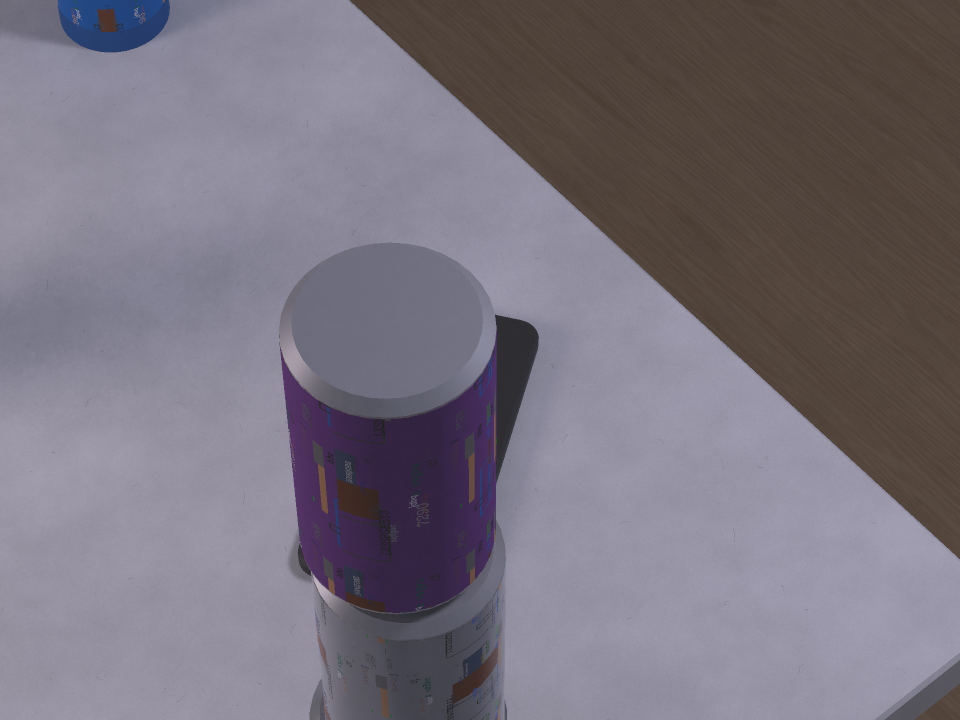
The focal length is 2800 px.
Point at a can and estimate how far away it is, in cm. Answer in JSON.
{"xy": [392, 425], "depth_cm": 83.3}
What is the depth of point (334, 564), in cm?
90.9
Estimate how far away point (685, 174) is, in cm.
249.6
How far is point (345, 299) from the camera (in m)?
0.850
